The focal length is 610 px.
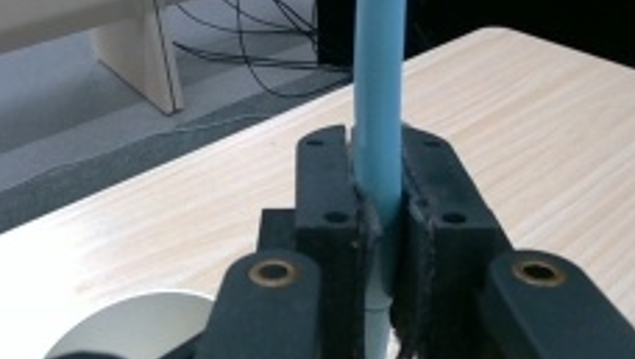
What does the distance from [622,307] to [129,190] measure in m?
0.326

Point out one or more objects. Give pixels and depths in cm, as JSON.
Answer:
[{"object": "pale blue toothbrush", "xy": [380, 9], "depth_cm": 8.1}]

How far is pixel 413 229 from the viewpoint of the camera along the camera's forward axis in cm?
8.7

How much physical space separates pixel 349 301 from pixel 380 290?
0.013m

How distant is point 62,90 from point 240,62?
59.4 centimetres

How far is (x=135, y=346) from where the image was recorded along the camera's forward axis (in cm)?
23.1

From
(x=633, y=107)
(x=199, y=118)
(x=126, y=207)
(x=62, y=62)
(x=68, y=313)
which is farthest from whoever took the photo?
(x=62, y=62)

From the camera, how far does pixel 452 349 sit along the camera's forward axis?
0.084m

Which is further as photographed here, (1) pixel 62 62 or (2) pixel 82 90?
(1) pixel 62 62

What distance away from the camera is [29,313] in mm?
346

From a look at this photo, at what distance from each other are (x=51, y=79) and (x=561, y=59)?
188.0 centimetres

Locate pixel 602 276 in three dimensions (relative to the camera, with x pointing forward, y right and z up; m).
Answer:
(0.356, 0.167, -0.057)

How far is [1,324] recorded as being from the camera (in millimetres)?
339

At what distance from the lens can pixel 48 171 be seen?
5.289 feet

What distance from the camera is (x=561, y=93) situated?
1.766ft

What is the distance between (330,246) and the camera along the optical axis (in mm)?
80

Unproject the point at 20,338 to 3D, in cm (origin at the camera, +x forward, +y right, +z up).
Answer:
(33.2, -16.0, -8.5)

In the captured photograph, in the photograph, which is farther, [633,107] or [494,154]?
[633,107]
